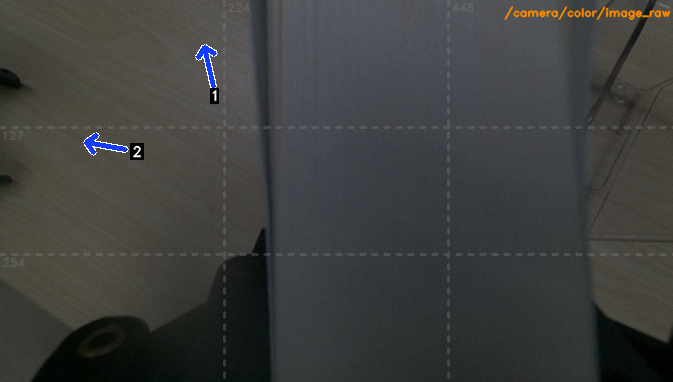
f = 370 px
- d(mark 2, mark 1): 142 mm
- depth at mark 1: 342 mm
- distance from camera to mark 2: 342 mm
